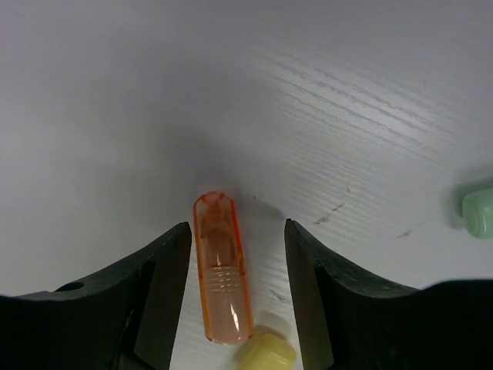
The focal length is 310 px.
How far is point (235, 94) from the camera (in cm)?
14.4
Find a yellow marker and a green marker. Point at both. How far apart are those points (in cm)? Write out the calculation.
Yellow marker: pixel (271, 354), depth ≈ 16.6 cm
Green marker: pixel (476, 203), depth ≈ 14.8 cm
Difference across the image ≈ 13.0 cm
Depth difference = 16.6 − 14.8 = 1.8 cm
Straight-line distance = √(difference across the image² + depth difference²) = √(13.0² + 1.8²) = 13.1 cm
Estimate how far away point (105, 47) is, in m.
0.139
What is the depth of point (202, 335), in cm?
18.3
